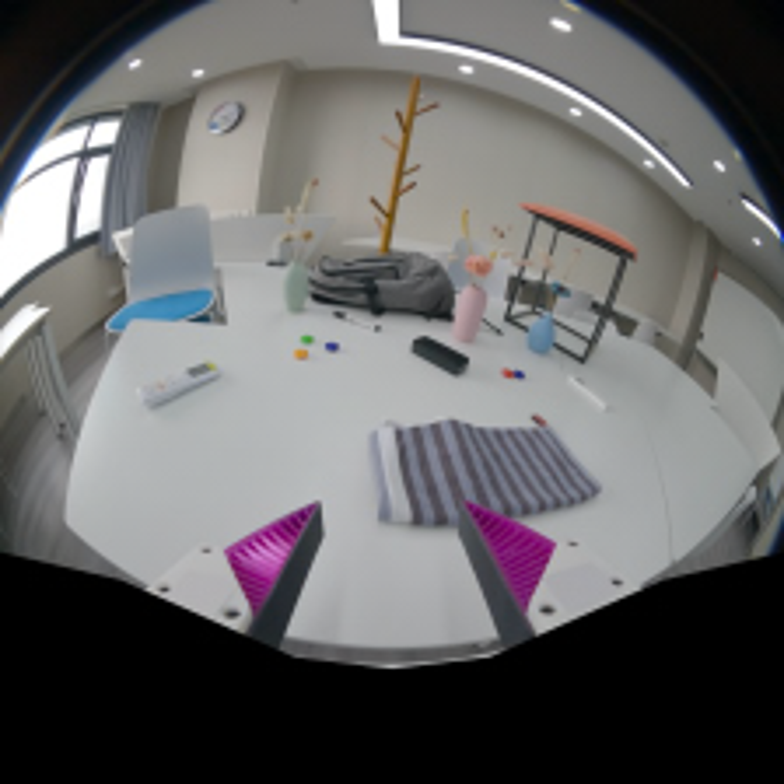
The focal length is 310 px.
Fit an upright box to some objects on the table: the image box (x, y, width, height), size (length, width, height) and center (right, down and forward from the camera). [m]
- striped cloth: [371, 420, 231, 105]; [0.352, 0.169, 0.028]; [0.149, 0.109, 0.419] m

